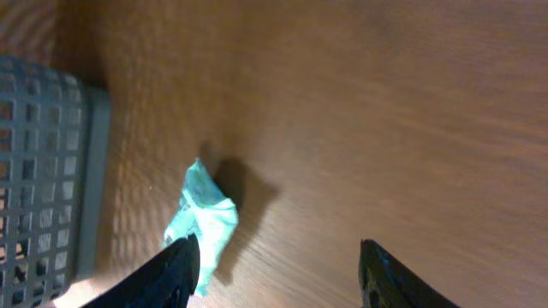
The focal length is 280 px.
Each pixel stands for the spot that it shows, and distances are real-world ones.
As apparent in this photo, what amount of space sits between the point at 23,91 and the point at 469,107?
44.1 centimetres

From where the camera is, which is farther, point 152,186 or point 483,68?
point 152,186

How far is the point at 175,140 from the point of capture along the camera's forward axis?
333mm

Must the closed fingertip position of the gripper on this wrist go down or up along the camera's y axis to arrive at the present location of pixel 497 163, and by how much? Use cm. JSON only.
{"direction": "up", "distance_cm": 2.9}

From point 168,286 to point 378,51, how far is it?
0.644ft

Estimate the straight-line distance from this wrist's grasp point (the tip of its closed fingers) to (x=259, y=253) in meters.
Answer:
0.17

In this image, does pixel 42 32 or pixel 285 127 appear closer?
pixel 285 127

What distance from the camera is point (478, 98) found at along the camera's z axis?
0.17 metres

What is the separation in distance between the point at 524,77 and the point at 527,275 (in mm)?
110

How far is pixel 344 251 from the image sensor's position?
21.3 cm

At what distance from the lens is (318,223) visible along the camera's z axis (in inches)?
8.88

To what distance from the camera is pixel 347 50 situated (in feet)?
0.69

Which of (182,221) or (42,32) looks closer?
(182,221)

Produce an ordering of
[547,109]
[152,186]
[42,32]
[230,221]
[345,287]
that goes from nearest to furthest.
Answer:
[547,109] < [345,287] < [230,221] < [152,186] < [42,32]

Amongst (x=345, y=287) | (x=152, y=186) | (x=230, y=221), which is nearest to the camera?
(x=345, y=287)

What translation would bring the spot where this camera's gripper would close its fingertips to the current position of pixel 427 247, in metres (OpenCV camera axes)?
(0.102, 0.027, 0.085)

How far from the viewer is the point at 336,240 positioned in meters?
0.22

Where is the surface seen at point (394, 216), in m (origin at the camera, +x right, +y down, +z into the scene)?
(0.085, 0.044, 0.192)

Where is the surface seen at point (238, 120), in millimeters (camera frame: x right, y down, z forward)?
(-33, -32, 275)

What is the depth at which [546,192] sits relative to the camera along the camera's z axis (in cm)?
14.8

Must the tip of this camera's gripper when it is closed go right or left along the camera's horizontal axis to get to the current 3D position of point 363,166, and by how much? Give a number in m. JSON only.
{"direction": "right", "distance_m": 0.068}

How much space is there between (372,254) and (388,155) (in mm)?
129

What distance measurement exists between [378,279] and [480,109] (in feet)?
0.48

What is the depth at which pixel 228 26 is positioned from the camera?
28.4 centimetres

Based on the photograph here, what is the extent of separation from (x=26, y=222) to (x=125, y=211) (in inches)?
4.52

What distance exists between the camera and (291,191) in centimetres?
24.0

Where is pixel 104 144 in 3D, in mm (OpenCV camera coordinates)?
(-258, -14, 427)
